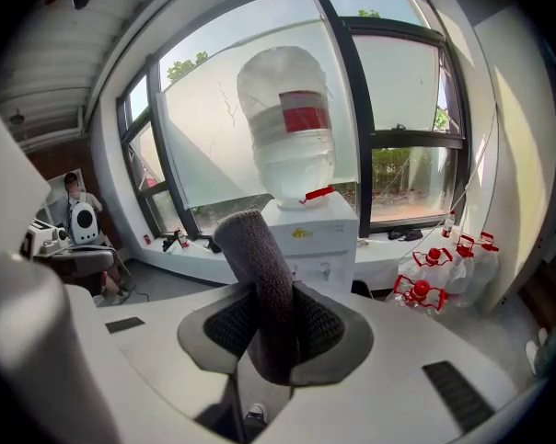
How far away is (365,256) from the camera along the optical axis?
79.0 cm

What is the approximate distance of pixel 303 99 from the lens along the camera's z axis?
0.861 ft

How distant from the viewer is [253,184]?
3.549ft

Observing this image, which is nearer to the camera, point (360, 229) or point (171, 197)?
point (360, 229)

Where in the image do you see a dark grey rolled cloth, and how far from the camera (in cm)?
[258, 268], 9.2 cm

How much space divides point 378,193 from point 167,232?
256.6cm

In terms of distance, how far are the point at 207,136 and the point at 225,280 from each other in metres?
1.292

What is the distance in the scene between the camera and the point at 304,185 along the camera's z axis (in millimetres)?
372

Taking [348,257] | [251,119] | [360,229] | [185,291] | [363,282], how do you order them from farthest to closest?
[185,291] → [360,229] → [363,282] → [348,257] → [251,119]

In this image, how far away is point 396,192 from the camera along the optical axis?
2.804 ft

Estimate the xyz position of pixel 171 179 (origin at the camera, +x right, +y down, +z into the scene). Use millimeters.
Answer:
(-1092, -427, 1184)

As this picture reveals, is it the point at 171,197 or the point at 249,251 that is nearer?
the point at 249,251

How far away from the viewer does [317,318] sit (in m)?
0.075

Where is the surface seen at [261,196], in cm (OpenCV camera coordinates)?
(-13.3, -21.3, 112.9)

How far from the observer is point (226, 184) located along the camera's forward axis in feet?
3.744

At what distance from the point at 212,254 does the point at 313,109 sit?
123.8 cm

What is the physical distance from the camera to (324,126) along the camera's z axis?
30.8cm

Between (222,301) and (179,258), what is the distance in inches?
62.59
